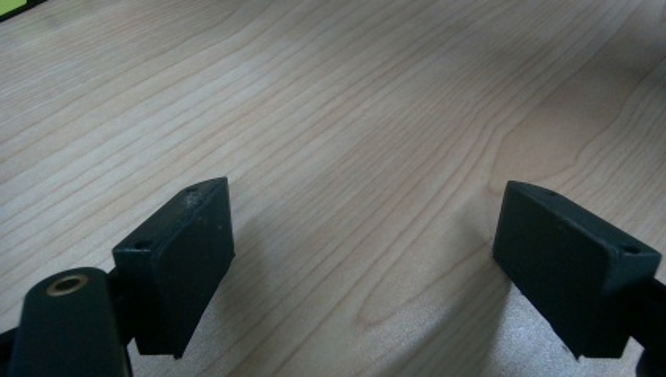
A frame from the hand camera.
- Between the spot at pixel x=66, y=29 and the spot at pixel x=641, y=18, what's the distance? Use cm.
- Just about 25.0 cm.
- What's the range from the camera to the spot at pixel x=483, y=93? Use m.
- About 0.129 m from the camera.
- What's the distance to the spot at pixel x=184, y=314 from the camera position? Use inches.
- I'd estimate 2.7 in.
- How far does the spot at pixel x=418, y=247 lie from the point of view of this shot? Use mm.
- The spot at pixel x=418, y=247 sits about 101 mm away.
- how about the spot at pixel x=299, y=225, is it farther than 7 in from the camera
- no
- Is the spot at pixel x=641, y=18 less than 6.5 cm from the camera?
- no
